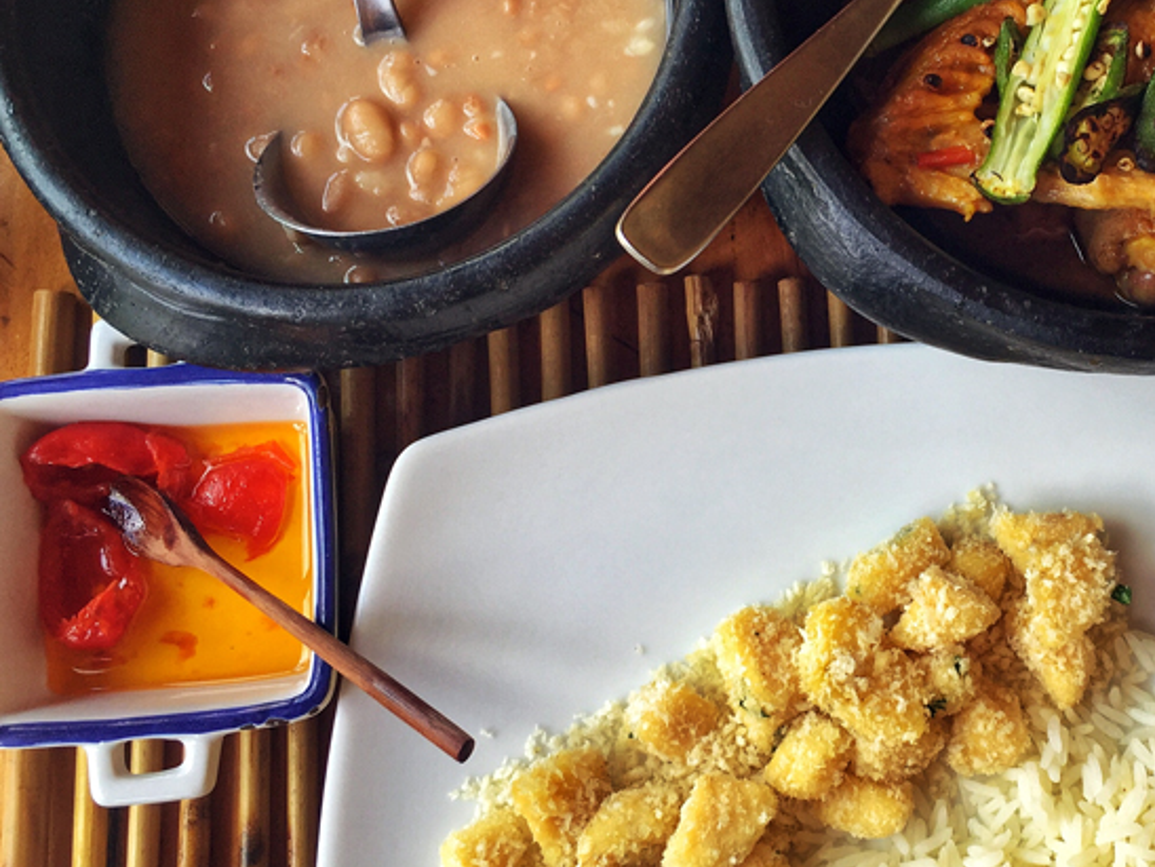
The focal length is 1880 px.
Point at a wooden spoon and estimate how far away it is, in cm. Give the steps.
Location: (192, 549)
Edges: (108, 490), (471, 752)
Size in the image = √((471 − 108)² + (752 − 490)²) = 448 px
True size ≈ 12.3 cm
Depth = focal length × true size ÷ size in the image = 1880 × 12.3 ÷ 448 = 51.6 cm
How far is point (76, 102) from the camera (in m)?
0.471
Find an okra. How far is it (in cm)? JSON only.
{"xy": [1050, 68], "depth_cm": 45.7}
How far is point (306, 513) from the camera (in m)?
0.537
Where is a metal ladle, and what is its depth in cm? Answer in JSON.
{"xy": [854, 28], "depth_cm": 44.2}
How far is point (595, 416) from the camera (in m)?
0.530
